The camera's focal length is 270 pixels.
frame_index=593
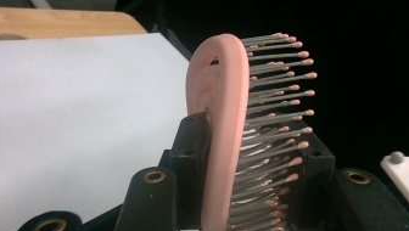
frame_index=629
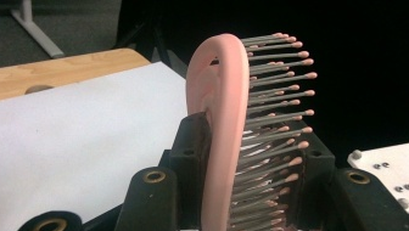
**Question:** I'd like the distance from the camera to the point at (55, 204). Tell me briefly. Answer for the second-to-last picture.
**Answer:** About 24.0 centimeters.

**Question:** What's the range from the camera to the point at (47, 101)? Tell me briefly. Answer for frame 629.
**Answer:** It's about 40.3 centimeters away.

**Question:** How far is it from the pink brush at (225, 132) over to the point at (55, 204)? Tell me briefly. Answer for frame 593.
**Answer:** Just about 23.2 centimeters.

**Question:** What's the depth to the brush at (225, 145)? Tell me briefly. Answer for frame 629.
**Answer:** Approximately 7.2 centimeters.

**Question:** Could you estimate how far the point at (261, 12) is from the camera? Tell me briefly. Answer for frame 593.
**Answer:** About 109.3 centimeters from the camera.

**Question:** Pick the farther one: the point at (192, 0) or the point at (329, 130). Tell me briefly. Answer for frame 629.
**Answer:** The point at (192, 0), it's more distant.

